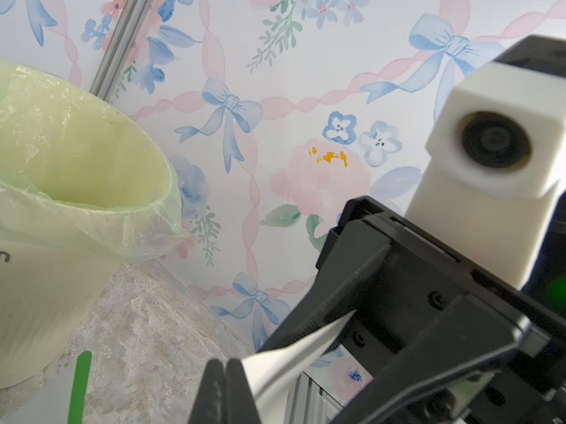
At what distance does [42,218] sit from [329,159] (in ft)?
1.71

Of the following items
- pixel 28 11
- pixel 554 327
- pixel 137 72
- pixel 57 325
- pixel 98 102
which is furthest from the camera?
pixel 137 72

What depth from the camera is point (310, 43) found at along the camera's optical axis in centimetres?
61.0

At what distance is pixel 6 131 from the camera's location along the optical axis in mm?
347

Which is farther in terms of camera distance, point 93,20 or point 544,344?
point 93,20

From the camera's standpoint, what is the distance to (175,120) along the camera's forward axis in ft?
2.29

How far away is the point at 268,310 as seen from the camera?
0.77 m

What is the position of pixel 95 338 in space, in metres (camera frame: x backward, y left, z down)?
(-0.493, 0.305, 0.192)

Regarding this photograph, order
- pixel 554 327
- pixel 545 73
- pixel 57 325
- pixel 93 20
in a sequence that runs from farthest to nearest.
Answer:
pixel 93 20 → pixel 57 325 → pixel 554 327 → pixel 545 73

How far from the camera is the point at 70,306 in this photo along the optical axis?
33.3 centimetres

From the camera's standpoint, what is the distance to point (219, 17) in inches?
24.64

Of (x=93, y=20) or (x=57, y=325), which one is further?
(x=93, y=20)

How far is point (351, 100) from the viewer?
623mm

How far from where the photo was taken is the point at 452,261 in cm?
15.6

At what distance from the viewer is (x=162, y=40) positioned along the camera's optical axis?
0.66 meters

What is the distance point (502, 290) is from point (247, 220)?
60.1 centimetres

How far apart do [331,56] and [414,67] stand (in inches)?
5.51

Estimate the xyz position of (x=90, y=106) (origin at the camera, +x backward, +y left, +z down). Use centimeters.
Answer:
(-41.5, 27.7, -14.1)

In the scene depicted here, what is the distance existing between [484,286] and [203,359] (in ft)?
1.88

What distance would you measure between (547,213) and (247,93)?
59.4 centimetres

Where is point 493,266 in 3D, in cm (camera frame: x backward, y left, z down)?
(-15.5, -8.5, 2.0)

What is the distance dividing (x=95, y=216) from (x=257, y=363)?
0.677ft

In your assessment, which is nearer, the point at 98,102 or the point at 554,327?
the point at 554,327
